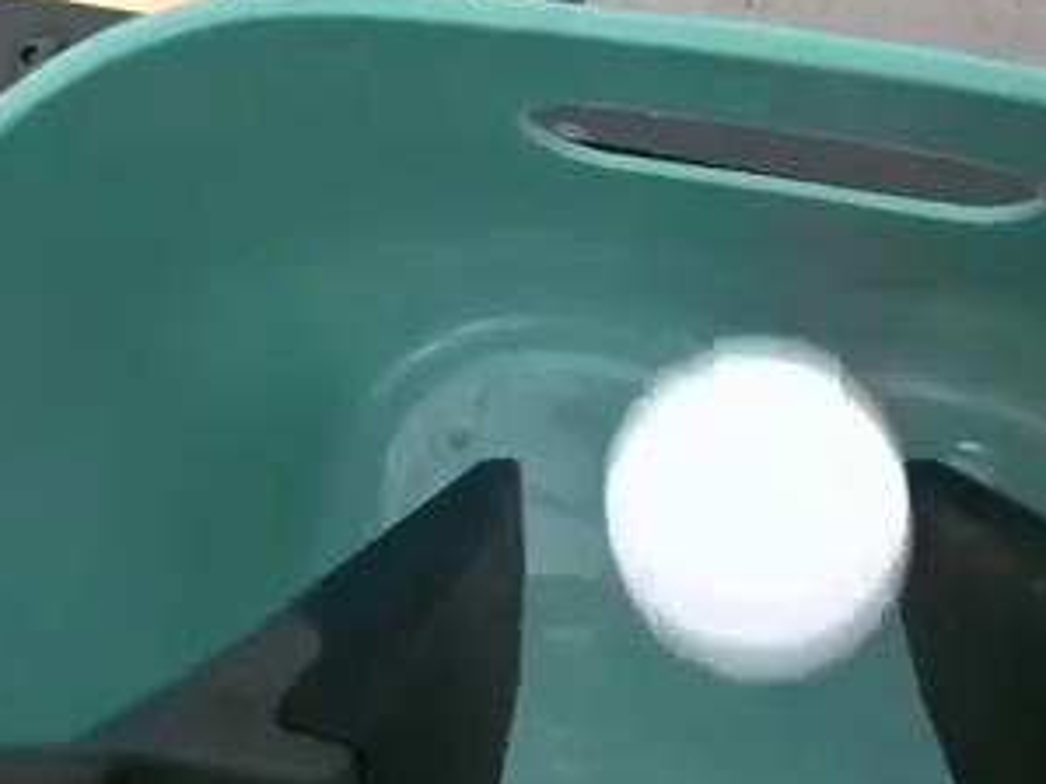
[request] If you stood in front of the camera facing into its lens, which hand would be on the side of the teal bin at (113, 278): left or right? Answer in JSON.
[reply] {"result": "right"}
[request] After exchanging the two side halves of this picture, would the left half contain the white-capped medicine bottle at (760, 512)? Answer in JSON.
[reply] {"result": "yes"}
